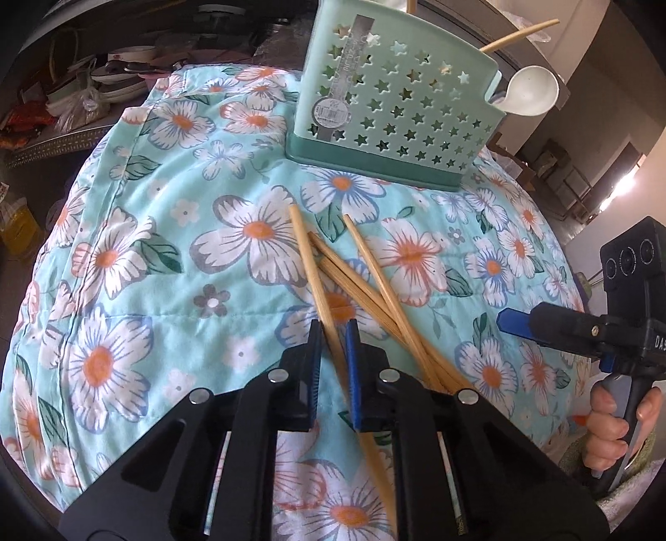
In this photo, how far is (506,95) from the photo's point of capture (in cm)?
16.2

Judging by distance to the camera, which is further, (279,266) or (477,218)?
(477,218)

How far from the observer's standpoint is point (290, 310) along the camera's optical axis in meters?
0.126

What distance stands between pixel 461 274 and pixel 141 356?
0.698ft

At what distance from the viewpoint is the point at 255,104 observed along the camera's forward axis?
0.208m

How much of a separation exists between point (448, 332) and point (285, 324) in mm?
103

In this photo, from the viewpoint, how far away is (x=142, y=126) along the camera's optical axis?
5.40 inches

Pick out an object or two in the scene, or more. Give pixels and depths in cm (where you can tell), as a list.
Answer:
- white spoon [529, 89]
- floral cloth [166, 207]: 12.8 cm
- green star-punched utensil holder [386, 99]: 15.3 cm

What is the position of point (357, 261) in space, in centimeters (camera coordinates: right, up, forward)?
(1.4, 0.2, 15.5)

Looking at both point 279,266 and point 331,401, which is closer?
point 331,401

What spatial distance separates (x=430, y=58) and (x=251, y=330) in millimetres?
200

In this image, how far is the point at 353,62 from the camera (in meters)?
0.130

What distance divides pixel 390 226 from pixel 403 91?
10.1cm

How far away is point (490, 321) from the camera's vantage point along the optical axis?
0.171 metres

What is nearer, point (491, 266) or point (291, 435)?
point (291, 435)

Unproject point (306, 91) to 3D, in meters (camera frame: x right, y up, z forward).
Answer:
(-0.020, 0.125, 0.153)

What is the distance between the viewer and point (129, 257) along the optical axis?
0.107 meters

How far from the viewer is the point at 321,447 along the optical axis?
0.310 feet
